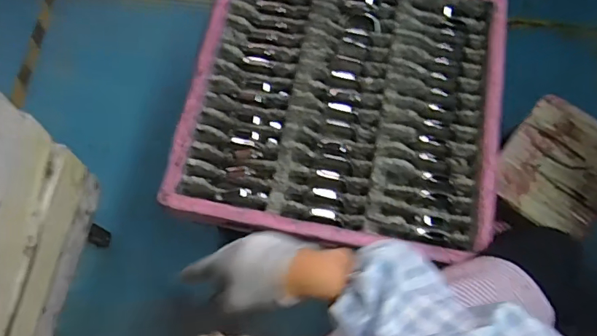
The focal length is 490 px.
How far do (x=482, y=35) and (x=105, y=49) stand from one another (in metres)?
1.153

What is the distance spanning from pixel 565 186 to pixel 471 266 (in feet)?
1.767

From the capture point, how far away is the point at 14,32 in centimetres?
163.4

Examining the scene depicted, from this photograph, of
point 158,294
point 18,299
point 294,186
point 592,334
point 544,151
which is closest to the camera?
point 18,299

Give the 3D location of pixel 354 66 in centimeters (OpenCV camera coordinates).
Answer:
(11.3, -20.3, 101.2)

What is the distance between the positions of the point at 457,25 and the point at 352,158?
1.297 feet

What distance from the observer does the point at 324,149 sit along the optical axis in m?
0.899

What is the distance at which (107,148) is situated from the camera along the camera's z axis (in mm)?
1438

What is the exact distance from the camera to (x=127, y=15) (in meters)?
1.660

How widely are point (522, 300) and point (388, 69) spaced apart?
51.8 cm

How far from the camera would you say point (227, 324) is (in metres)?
1.291

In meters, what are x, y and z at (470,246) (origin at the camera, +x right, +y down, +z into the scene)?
(0.279, 0.130, 0.804)

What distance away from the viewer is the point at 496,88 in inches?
35.81

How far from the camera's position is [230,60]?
946 millimetres

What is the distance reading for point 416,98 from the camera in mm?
954

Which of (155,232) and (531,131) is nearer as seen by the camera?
(531,131)

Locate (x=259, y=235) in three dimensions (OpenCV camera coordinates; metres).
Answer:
(-0.039, 0.068, 0.479)

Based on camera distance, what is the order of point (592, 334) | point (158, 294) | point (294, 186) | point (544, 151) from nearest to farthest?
point (294, 186) → point (592, 334) → point (544, 151) → point (158, 294)

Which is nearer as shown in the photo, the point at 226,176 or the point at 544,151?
the point at 226,176

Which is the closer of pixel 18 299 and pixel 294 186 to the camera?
pixel 18 299

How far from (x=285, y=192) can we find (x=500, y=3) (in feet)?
1.780

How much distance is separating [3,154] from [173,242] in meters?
0.787

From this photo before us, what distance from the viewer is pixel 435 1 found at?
3.317ft
